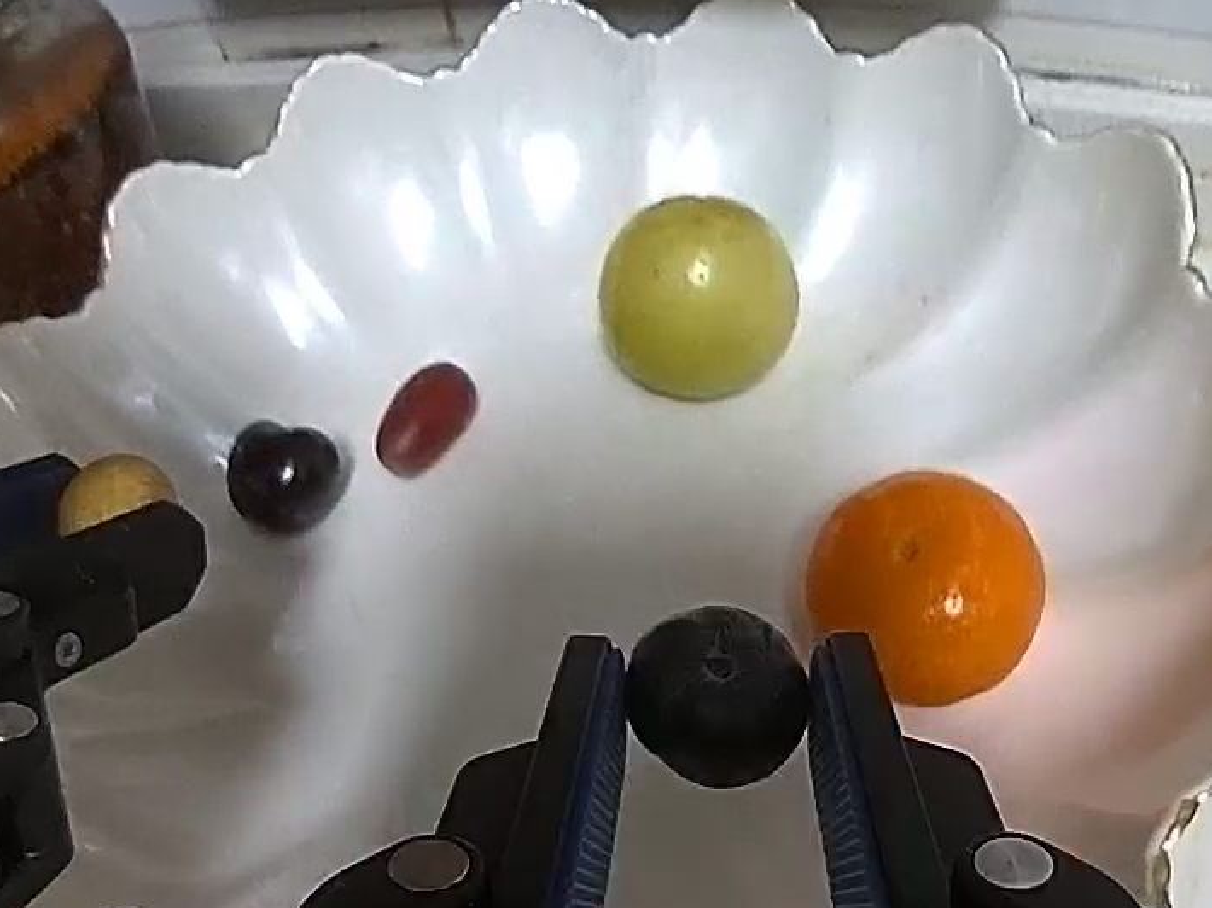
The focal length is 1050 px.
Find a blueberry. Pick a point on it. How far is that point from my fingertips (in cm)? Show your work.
Where the fingertips would meet: pixel (724, 669), depth ≈ 12.9 cm
Blueberry: pixel (714, 681), depth ≈ 11.5 cm
Ahead = object depth − fingertip depth = 11.5 − 12.9 = -1.4 cm
Right of the fingertips ≈ -0.1 cm
Down from the fingertips ≈ -0.3 cm
Total distance = √(ahead² + right² + down²) = √((-1.4)² + (-0.1)² + (-0.3)²) = 1.4 cm
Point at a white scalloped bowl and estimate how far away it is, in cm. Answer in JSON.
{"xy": [1008, 311], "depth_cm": 24.8}
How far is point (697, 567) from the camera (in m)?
0.228
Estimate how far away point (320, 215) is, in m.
0.273
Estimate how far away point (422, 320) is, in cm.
28.0
